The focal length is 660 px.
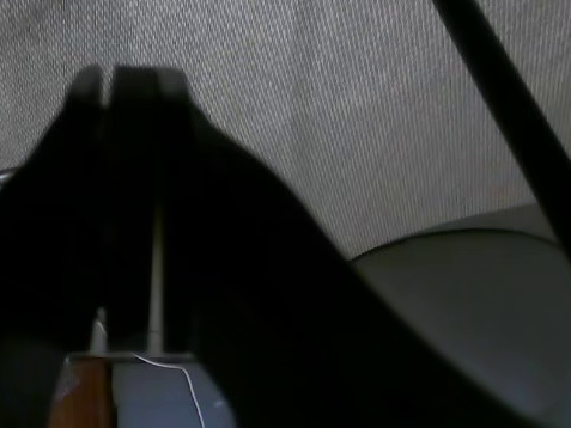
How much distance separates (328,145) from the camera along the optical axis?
3.275 ft

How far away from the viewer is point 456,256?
1255 millimetres

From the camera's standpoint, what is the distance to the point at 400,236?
4.056 feet

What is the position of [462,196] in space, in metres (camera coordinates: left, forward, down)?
(-0.280, 1.166, -0.031)

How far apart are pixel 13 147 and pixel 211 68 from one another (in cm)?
30.5

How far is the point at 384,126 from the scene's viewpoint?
0.986m

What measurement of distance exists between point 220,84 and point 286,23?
0.120 metres

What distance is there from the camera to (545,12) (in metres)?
0.863

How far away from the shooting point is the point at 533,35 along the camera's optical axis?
89.0 cm

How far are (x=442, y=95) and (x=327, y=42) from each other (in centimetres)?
20.5

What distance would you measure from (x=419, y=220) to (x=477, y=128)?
0.231 metres

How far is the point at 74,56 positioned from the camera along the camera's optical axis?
767 millimetres

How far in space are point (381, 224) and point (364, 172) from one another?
0.156 metres

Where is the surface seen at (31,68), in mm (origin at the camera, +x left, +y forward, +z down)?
(316, 770, -182)

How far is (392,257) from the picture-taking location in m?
1.242

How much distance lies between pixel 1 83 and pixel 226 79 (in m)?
0.291

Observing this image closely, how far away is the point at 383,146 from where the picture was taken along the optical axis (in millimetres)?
1022

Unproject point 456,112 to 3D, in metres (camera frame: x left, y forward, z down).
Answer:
(-0.232, 0.989, -0.144)
